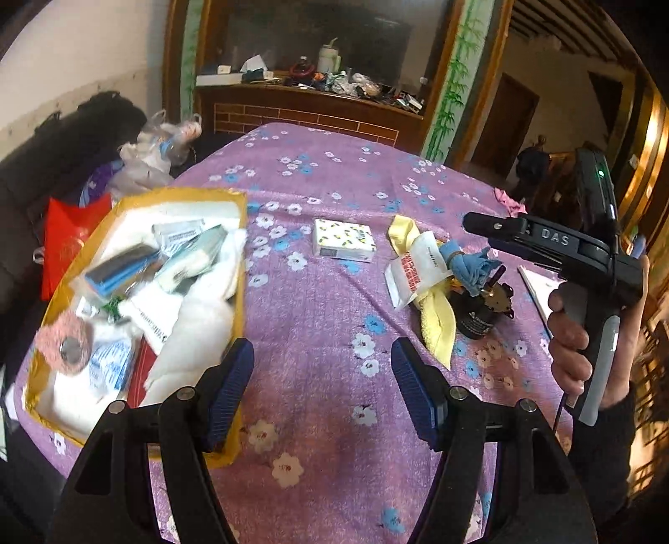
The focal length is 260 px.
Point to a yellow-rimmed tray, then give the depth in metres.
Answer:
[241,267], 0.211 metres

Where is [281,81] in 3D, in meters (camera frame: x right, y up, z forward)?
(-0.205, 0.967, 1.018)

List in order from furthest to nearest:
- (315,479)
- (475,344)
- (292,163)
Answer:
(292,163) → (475,344) → (315,479)

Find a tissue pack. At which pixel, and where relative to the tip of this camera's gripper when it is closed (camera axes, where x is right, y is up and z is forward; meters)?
(344, 246), offset (0.026, 0.067, 0.166)

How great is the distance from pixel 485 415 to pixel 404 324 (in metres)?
0.203

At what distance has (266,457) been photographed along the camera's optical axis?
15.0 centimetres

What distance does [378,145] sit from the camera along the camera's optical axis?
667mm

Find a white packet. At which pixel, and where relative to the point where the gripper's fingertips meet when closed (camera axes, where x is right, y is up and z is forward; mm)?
[416, 267], offset (102, 43, 136)

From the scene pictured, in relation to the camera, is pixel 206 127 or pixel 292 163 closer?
pixel 292 163

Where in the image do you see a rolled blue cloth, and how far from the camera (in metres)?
(473, 265), 0.238 metres

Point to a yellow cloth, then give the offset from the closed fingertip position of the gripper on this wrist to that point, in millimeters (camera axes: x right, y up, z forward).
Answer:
(437, 331), offset (114, -21, 103)

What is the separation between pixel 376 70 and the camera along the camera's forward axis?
1.018m

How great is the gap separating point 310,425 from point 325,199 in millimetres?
336

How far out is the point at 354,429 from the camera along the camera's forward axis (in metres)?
0.176

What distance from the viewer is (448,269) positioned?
251 millimetres

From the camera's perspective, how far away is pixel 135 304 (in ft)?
0.562

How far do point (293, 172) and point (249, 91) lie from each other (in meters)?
0.951

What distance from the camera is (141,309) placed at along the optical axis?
0.560 feet

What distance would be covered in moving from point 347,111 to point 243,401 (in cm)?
123.7

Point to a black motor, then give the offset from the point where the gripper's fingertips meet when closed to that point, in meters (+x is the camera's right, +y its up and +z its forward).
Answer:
[481,316], offset (0.172, -0.010, 0.108)

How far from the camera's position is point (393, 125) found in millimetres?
1078

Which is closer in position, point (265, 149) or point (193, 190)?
point (193, 190)

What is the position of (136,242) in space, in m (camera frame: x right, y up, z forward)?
(-0.225, 0.039, 0.253)
